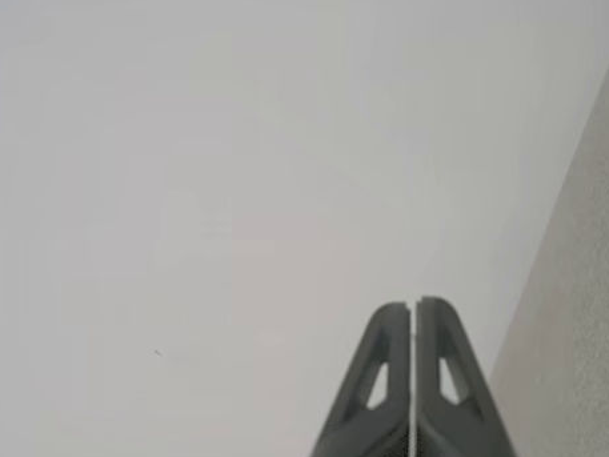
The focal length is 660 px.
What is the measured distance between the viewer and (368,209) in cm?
60.7

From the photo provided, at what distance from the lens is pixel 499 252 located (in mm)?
654

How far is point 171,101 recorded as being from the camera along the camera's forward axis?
55.8 cm

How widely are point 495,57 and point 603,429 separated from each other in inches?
14.62

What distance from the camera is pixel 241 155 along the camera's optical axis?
22.71 inches

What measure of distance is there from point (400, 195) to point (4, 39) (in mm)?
342

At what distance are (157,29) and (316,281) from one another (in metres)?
0.266

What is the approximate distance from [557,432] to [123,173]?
41.4cm

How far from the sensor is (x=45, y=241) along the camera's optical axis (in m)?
0.647

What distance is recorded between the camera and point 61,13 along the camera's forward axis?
1.716ft

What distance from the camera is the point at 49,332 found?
0.705 metres

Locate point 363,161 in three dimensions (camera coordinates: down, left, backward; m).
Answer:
(-0.060, -0.054, -0.588)

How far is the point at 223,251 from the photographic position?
62.4 centimetres

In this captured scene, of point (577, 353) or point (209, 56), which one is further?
point (209, 56)

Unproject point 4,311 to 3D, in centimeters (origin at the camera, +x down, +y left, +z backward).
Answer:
(8.1, 29.1, -70.2)

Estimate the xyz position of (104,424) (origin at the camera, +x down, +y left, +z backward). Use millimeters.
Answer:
(213, 213, -765)

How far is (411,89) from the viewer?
579 millimetres

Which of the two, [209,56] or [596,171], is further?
[209,56]

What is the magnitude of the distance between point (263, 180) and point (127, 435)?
364mm

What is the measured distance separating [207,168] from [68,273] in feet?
0.604
